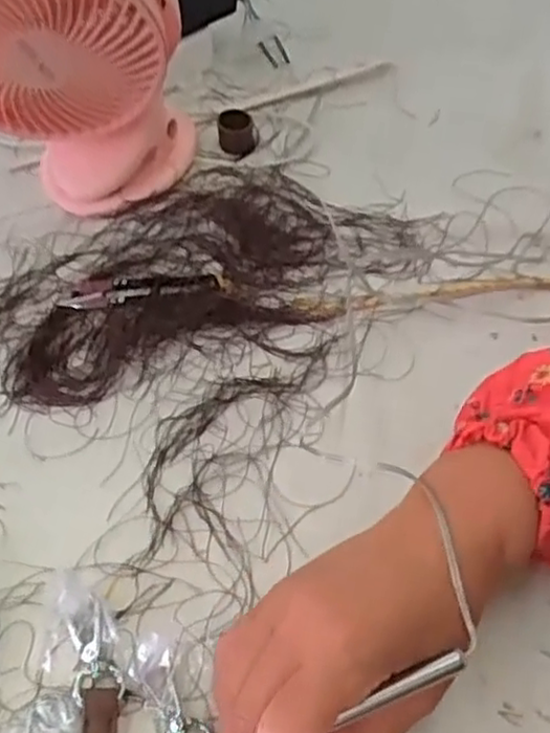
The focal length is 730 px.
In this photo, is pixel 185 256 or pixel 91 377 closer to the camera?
pixel 91 377

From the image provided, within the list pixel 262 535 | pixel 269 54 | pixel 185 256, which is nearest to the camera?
pixel 262 535

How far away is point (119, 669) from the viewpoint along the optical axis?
0.317 metres

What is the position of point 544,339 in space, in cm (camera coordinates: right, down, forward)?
(16.0, -1.5, 43.8)

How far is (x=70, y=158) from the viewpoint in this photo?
1.631 feet

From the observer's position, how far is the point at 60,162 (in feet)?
1.630

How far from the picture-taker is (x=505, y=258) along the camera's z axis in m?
0.462

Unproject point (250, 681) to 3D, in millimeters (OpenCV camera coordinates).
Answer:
(-9, 121, 266)

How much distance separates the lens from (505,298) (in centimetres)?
44.9

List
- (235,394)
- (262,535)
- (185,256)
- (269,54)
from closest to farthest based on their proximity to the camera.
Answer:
(262,535) → (235,394) → (185,256) → (269,54)

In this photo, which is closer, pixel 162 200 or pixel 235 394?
pixel 235 394

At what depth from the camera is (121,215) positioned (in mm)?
494

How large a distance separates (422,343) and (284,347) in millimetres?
82

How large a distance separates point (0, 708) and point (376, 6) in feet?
2.440

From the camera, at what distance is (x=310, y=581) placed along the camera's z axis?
0.289 metres

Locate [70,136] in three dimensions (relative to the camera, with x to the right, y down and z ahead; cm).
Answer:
(-12.8, -14.1, 48.1)

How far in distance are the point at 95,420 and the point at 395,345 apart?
17.8 cm

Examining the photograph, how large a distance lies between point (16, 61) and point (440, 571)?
1.131ft

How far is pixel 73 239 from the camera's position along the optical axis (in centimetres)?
48.7

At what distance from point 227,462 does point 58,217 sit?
225 mm

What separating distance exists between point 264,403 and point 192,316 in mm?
75

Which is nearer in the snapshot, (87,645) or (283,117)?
(87,645)

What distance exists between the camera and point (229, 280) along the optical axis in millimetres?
463
